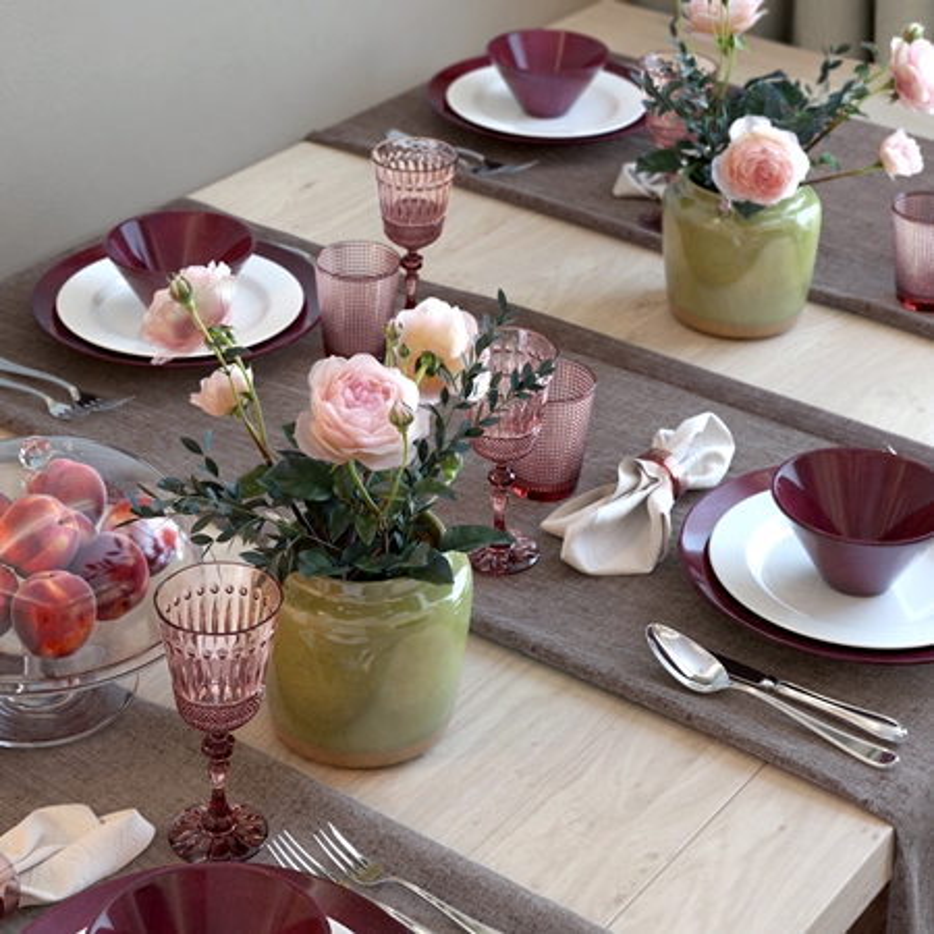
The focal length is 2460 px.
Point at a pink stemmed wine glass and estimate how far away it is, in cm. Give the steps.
Pixel: (218, 690)
Edges: (216, 858), (218, 563)
Size in pixels = √((218 - 216)² + (858 - 563)²) = 295 px
Actual size ≈ 17.6 cm
Distance = focal length · actual size / size in pixels = 2460 · 17.6 / 295 = 146.8 cm
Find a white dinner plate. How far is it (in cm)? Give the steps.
Pixel: (125, 312)
Edges: (59, 312), (304, 301)
Size in pixels = √((304 - 59)² + (312 - 301)²) = 245 px
Actual size ≈ 20.8 cm
Distance = focal length · actual size / size in pixels = 2460 · 20.8 / 245 = 208.8 cm
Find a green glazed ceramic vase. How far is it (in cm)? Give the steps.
Pixel: (368, 665)
Edges: (279, 735), (472, 582)
Size in pixels = √((472 - 279)² + (735 - 582)²) = 246 px
Actual size ≈ 15.5 cm
Distance = focal length · actual size / size in pixels = 2460 · 15.5 / 246 = 155.0 cm
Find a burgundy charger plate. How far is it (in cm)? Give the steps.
Pixel: (90, 349)
Edges: (34, 310), (316, 304)
Size in pixels = √((316 - 34)² + (310 - 304)²) = 282 px
Actual size ≈ 24.1 cm
Distance = focal length · actual size / size in pixels = 2460 · 24.1 / 282 = 210.2 cm
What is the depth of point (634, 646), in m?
1.676
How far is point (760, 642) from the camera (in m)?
1.685
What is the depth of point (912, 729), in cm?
160.0
